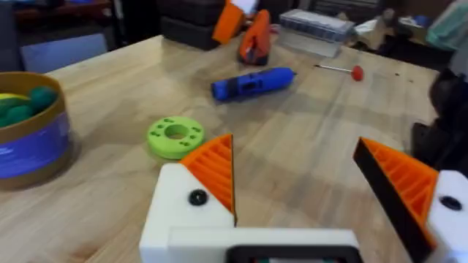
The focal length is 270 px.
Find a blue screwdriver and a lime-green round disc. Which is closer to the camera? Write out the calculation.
Blue screwdriver: at (247, 85), depth ≈ 53.8 cm
Lime-green round disc: at (176, 132), depth ≈ 43.9 cm
Comparison: 43.9 < 53.8
Closer: lime-green round disc
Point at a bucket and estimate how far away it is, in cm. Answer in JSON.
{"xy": [34, 139], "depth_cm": 29.7}
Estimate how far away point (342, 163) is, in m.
0.429
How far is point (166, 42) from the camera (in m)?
0.764
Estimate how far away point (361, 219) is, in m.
0.346
